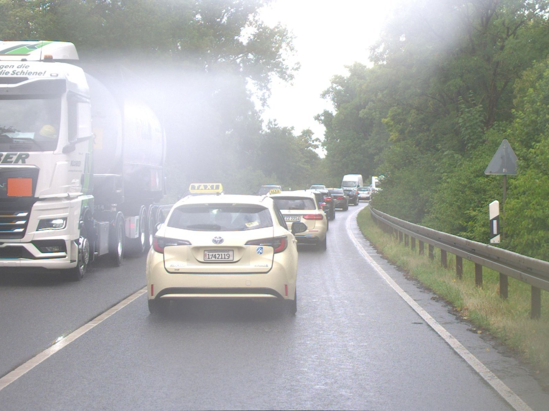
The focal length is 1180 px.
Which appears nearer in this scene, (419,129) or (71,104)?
(71,104)

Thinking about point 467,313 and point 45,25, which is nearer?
point 467,313

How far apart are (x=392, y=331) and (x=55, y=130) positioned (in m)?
8.46

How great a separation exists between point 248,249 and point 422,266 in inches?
362

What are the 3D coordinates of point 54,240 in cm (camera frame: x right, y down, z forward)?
(-350, 55, 1874)

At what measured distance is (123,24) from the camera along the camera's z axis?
5389cm

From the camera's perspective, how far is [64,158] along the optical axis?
1870cm

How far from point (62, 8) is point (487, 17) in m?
20.2

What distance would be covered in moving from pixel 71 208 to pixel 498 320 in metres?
8.28

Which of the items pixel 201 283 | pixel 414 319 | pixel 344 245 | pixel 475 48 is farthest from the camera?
pixel 475 48

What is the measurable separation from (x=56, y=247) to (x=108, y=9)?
4092 centimetres

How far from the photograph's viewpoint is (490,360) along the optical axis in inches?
413

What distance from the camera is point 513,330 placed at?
1224cm

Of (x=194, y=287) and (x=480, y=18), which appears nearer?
(x=194, y=287)

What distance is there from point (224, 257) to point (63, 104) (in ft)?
28.9

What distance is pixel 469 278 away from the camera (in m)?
18.8

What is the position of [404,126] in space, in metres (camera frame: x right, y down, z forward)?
(7.89, -4.81, 71.51)

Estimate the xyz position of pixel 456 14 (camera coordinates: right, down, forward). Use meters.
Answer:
(6.84, -7.15, 44.09)

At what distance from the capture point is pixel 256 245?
12.9 meters

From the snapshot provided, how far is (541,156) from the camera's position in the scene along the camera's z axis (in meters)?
22.4

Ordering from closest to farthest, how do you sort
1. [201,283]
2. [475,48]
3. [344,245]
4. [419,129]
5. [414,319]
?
1. [201,283]
2. [414,319]
3. [344,245]
4. [475,48]
5. [419,129]

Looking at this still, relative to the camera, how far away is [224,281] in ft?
41.8

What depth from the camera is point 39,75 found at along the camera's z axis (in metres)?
19.0
